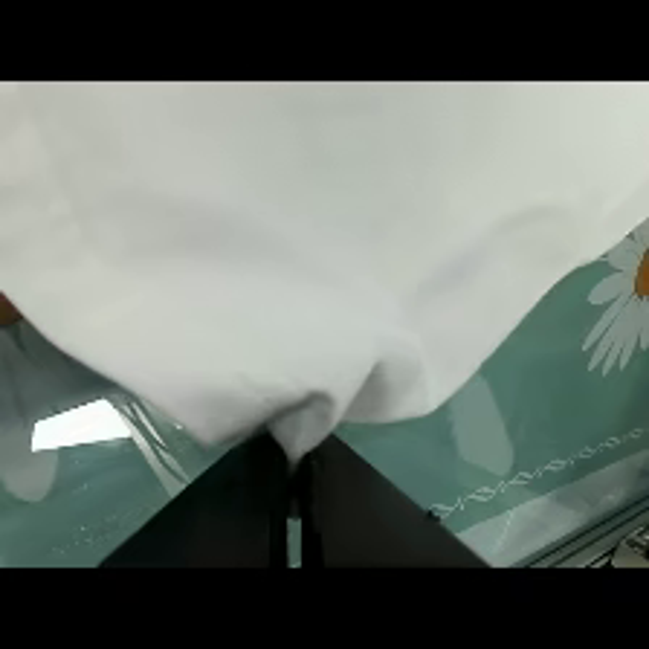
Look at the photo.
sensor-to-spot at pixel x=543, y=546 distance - 0.417 m
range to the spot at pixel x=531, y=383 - 0.309 m
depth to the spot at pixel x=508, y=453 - 0.326 m
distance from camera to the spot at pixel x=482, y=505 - 0.332 m
